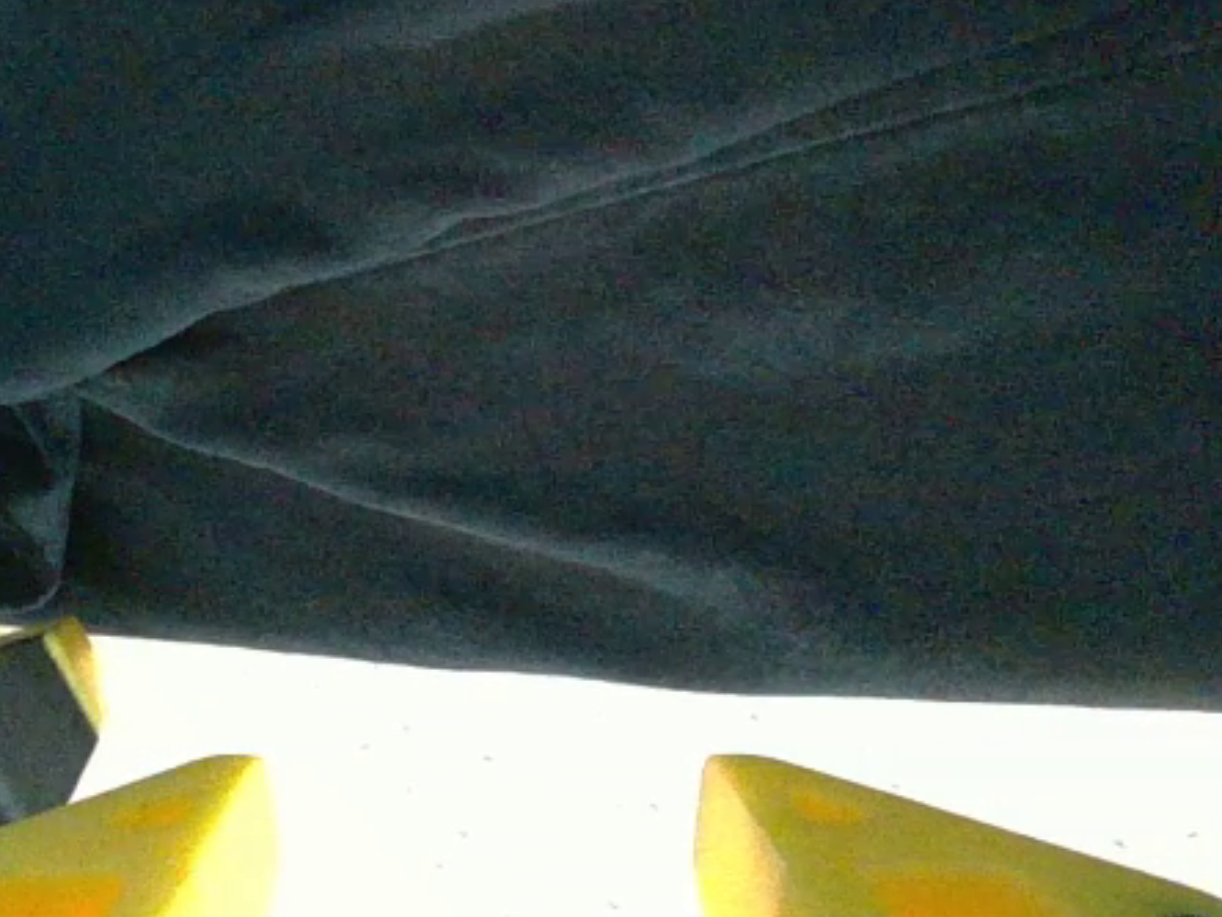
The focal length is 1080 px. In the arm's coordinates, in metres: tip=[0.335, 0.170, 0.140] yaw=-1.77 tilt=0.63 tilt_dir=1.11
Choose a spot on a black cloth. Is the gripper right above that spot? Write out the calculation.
Black cloth: at (678, 207)
Where the gripper would land: (888, 420)
Gap right in the picture: about -0.042 m
Gap up in the picture: about 0.035 m
Picture right, in the arm's axes = (cos(yaw), sin(yaw)) = (cos(-1.77), sin(-1.77)) = (-0.198, -0.980)
Picture up, in the arm's axes = (-sin(yaw), cos(yaw)) = (0.980, -0.198)
Move = gap right * picture right + gap up * picture up = -0.042 * (-0.198, -0.980) + 0.035 * (0.980, -0.198) = (0.043, 0.034) m
Target = tip + move = (0.335, 0.170) + (0.043, 0.034) = (0.378, 0.204) m
Distance to move = sqrt(0.043^2 + 0.034^2) = 0.055 m
Lined up (within 0.02 m)? 0.055 >= 0.02, so no
